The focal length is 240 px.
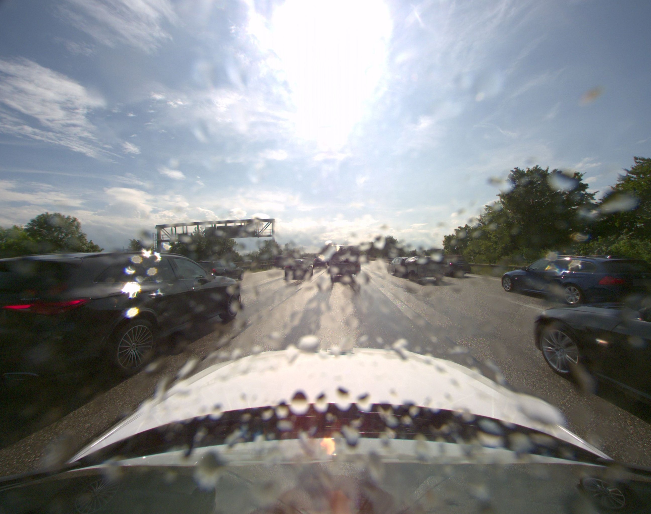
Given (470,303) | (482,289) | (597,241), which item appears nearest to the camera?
(470,303)

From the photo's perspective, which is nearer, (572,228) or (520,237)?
(572,228)

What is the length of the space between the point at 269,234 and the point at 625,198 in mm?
37496

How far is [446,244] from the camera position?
142 ft

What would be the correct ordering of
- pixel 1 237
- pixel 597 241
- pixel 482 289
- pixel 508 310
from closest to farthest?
pixel 508 310
pixel 482 289
pixel 597 241
pixel 1 237

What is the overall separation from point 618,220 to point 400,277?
1268 cm

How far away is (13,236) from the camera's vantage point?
34.4m

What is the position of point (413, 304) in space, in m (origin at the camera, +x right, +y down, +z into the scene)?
(2.54, 1.48, 7.45)

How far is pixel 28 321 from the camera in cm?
226

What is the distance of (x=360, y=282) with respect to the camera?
1657 centimetres

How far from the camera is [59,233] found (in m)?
31.2

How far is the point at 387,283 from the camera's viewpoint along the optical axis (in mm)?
13177

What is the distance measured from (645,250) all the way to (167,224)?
2074 inches

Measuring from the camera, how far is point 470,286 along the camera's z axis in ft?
37.2

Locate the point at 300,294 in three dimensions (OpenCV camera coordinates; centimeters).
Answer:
(-125, 159, 1018)

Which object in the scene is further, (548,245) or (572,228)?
(548,245)

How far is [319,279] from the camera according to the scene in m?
16.7

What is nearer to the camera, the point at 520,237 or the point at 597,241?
the point at 597,241

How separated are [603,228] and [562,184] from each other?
15.5ft

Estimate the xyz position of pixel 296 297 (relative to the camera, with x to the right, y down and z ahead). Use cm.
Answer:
(-126, 156, 923)

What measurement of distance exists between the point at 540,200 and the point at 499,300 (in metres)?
17.1

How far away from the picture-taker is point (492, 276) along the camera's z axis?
16192mm

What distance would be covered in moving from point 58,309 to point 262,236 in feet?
127
